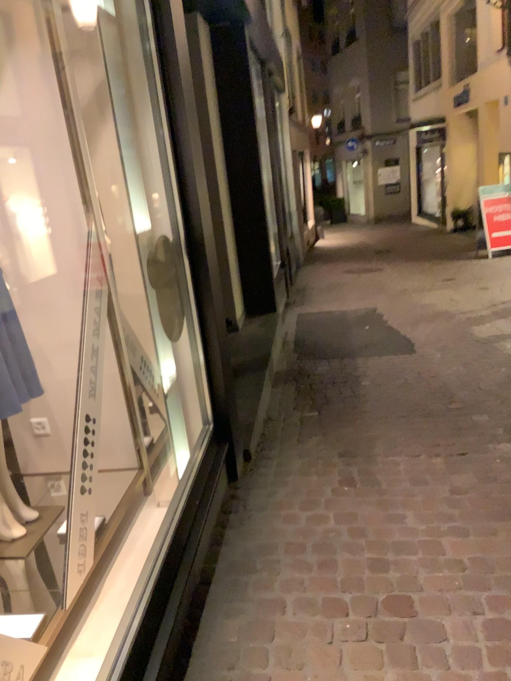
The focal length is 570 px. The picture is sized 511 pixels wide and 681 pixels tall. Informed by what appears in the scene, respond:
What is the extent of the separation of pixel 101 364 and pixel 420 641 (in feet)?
5.55

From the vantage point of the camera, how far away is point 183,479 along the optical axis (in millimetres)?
2135

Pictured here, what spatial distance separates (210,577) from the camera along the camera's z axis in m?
2.07

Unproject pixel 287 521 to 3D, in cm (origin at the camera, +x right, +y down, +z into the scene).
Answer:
(14, 79, 237)

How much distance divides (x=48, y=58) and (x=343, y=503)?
224cm

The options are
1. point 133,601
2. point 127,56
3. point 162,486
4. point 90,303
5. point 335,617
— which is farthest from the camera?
point 162,486

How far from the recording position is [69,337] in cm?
263

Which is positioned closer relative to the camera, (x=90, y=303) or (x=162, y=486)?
(x=90, y=303)

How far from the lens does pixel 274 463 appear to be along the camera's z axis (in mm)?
2922

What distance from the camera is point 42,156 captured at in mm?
2398

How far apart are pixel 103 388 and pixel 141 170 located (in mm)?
990

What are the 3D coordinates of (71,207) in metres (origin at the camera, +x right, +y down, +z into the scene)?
(-0.80, -0.55, 2.48)

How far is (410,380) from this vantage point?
4023mm

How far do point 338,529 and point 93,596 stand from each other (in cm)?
96

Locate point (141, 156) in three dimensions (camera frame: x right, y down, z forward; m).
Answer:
(-0.47, -0.73, 2.34)

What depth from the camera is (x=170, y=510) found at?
202 cm

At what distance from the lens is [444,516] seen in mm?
2299

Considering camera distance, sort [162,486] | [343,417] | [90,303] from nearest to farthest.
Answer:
[90,303], [162,486], [343,417]

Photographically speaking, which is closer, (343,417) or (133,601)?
(133,601)

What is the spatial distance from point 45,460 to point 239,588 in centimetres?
137

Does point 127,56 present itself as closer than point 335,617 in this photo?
No

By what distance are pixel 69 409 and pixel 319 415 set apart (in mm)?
1544

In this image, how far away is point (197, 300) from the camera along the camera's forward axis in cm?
252
